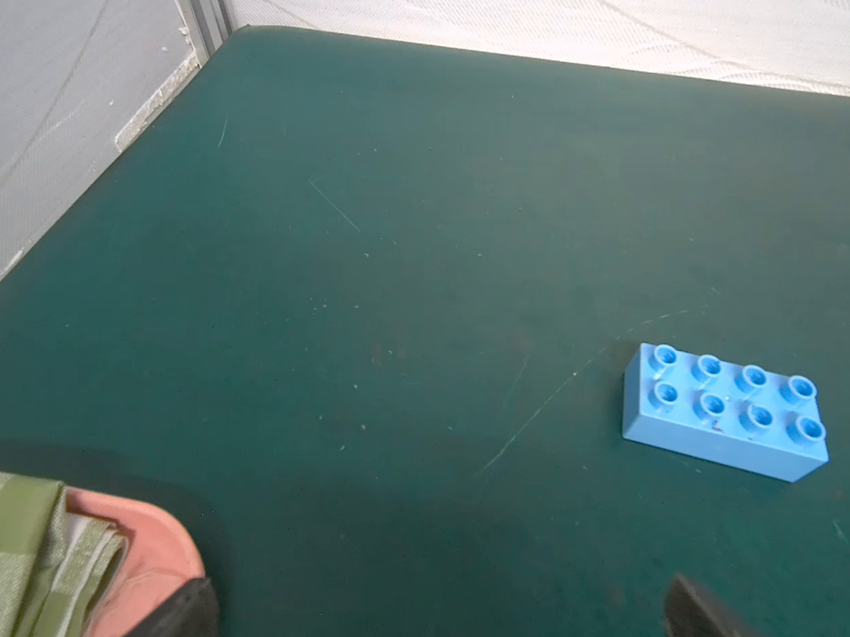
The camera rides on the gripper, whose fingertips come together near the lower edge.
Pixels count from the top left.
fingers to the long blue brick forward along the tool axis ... 75 mm
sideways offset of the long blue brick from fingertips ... Right by 105 mm
